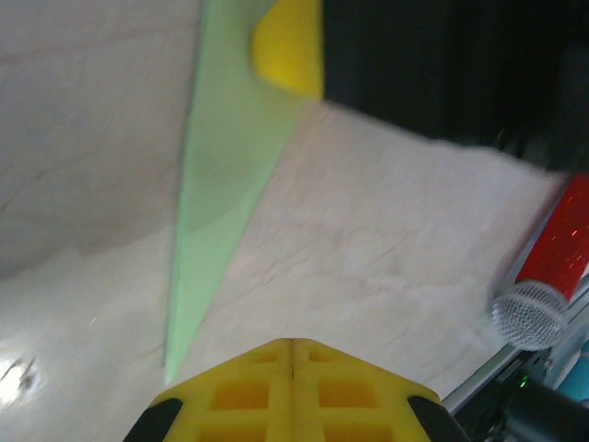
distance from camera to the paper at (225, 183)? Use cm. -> Roughly 13.2 centimetres from the viewpoint.
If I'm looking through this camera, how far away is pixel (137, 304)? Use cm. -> Depth: 12.4 centimetres.
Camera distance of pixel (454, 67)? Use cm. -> About 8.9 centimetres.
